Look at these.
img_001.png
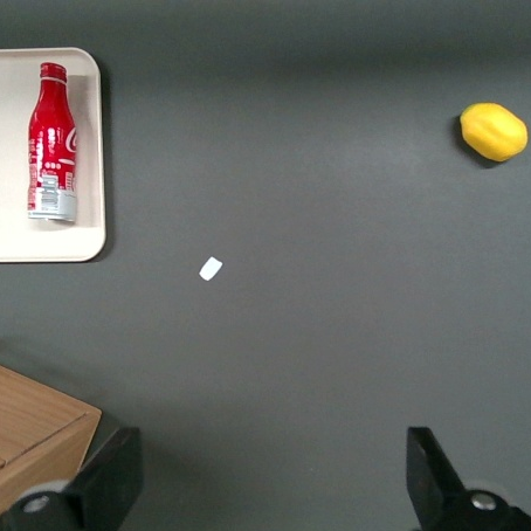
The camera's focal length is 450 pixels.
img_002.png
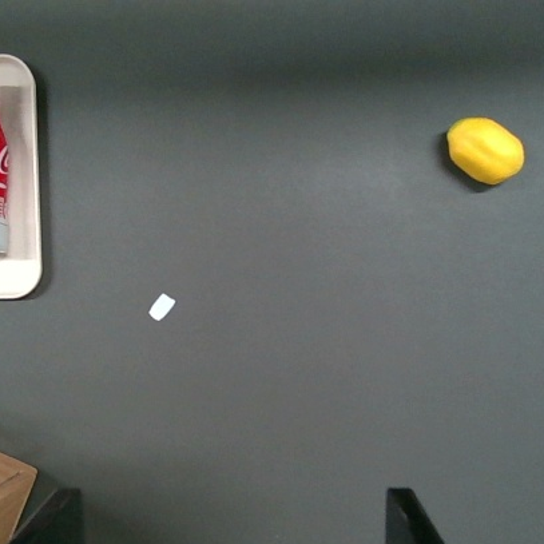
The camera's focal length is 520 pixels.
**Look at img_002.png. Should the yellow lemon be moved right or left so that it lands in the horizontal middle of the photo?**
left

